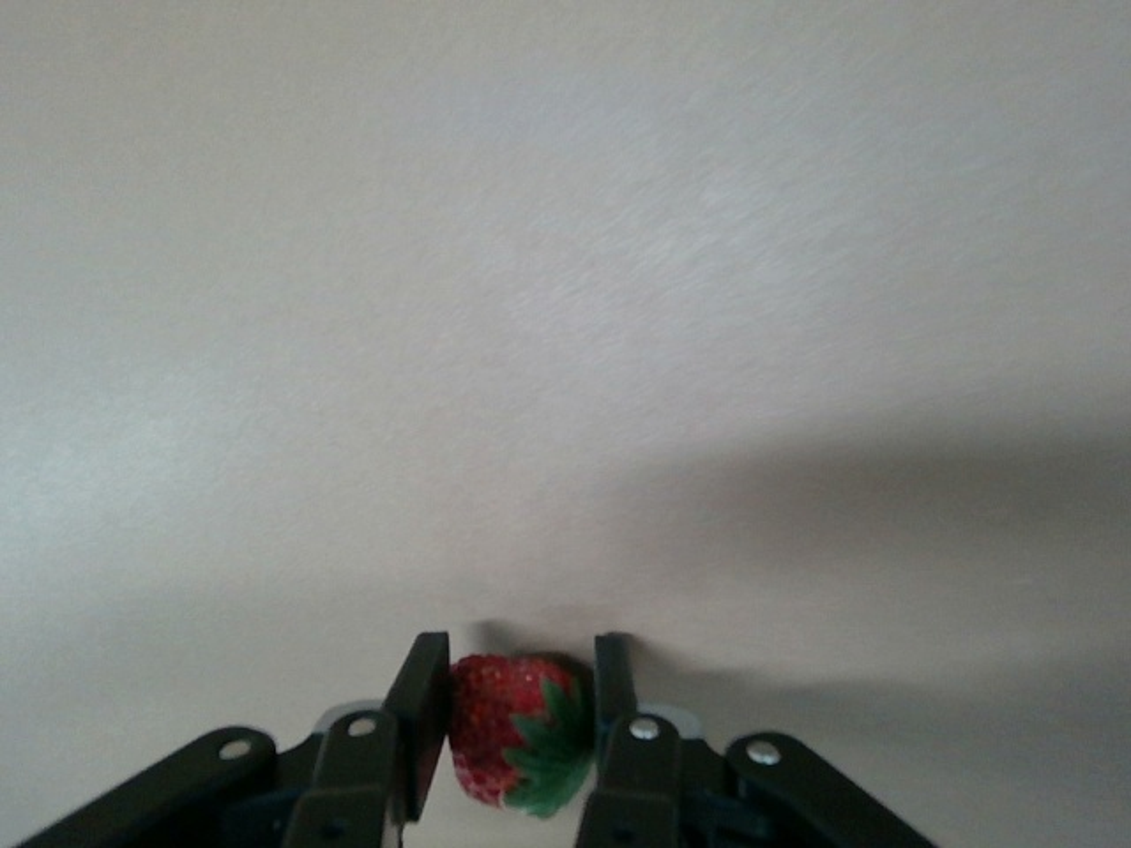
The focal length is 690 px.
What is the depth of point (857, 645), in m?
0.133
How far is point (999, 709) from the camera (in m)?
0.126
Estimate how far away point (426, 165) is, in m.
0.158
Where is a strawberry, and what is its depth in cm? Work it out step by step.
Position in the image: (515, 730)
Endpoints: (522, 654), (522, 811)
Span in the image = 811 - 654 = 157 px
Physical span ≈ 3.2 cm
Depth = focal length × physical span / span in the image = 690 × 3.2 / 157 = 14.1 cm
